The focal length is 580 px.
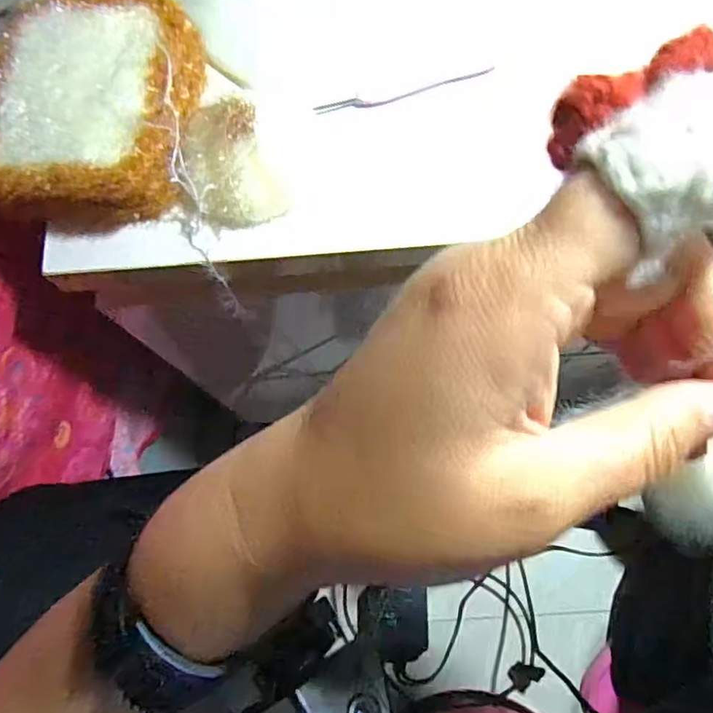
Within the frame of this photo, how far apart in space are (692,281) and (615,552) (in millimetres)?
682

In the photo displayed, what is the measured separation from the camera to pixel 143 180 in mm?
332

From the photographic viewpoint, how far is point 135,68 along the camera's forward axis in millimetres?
346

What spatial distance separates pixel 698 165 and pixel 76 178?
31.9cm

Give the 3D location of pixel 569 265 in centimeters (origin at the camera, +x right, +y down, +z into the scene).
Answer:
(4.2, -1.7, 10.9)

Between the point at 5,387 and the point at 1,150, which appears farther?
the point at 5,387

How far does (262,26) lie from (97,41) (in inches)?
3.87

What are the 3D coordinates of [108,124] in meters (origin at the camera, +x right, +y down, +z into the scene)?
(-0.136, -0.127, 0.340)

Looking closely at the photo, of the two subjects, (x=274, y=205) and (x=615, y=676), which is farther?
(x=615, y=676)

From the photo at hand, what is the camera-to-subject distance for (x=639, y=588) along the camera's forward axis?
676 millimetres

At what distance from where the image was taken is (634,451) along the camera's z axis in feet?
0.41

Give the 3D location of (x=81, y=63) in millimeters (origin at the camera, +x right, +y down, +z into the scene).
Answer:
(-155, -166, 353)

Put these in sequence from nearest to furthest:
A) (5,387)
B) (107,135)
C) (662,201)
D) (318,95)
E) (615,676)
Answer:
1. (662,201)
2. (107,135)
3. (318,95)
4. (5,387)
5. (615,676)

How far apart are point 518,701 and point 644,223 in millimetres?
715

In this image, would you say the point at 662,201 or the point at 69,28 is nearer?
the point at 662,201

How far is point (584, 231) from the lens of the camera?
10.8 centimetres

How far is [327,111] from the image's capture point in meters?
0.37

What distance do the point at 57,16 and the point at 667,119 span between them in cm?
38.5

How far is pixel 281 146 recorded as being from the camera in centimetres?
36.3

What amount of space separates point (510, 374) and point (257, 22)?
1.178 feet

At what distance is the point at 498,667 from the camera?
0.68m

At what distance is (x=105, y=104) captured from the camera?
34.3cm

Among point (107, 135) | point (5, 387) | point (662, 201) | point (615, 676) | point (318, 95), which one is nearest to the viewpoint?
point (662, 201)
